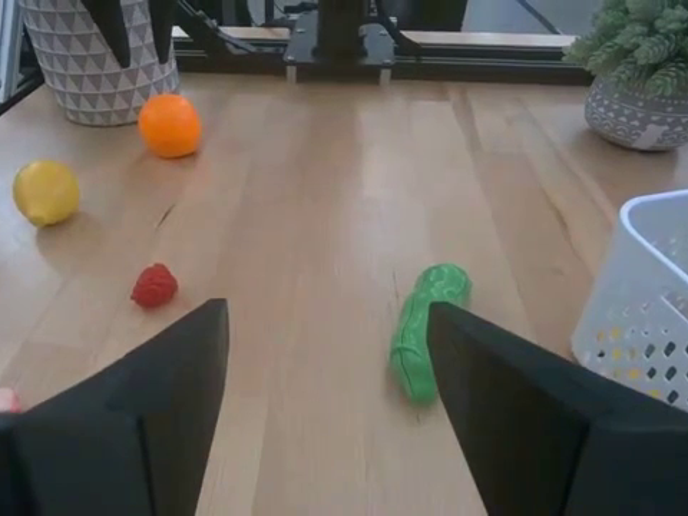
Question: If someone looks at this photo as it is, which side, left or right, should they search for the red strawberry at pixel 156,284?
(A) left (B) right
Answer: A

Question: When the red strawberry at pixel 156,284 is dragged toward the photo's centre, which side of it leads, right or left?
(A) right (B) left
Answer: A

